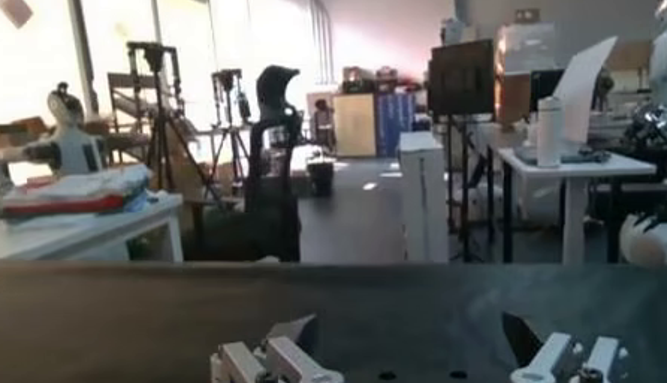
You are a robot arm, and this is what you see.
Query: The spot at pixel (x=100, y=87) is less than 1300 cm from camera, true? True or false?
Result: true
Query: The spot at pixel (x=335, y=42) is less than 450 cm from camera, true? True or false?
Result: false
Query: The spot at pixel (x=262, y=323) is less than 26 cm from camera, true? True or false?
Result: false
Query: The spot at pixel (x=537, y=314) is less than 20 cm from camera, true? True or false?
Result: false
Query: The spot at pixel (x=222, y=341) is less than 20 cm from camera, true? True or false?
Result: false
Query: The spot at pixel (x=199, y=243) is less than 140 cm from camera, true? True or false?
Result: false
